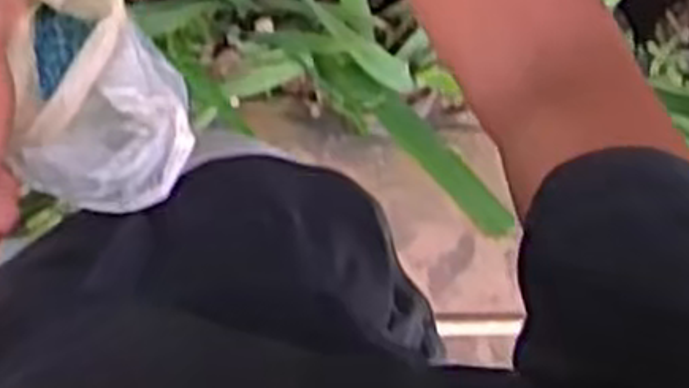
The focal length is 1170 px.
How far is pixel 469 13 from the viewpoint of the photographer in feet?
1.755

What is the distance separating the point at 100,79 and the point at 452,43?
185 mm

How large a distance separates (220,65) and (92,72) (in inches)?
35.84

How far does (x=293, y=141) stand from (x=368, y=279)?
35.46 inches

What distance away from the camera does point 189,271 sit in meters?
0.574

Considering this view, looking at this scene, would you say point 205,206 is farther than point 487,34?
Yes

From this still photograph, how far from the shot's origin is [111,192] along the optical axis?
23.48 inches

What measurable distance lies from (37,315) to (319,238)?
5.99 inches

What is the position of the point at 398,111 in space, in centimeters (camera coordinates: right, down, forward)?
(4.9, -7.6, 107.8)

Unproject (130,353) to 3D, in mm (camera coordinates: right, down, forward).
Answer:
(-85, 64, 465)

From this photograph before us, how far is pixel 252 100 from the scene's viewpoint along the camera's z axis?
4.923ft

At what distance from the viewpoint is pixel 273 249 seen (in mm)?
599

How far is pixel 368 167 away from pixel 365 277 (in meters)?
0.913

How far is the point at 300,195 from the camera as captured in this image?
65.4 centimetres

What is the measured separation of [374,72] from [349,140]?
460 mm

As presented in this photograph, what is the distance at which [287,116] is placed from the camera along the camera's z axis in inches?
59.91

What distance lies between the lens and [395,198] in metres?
1.563

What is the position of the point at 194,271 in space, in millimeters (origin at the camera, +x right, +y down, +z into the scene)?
(-74, 38, 573)

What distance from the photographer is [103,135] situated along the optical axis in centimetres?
63.5
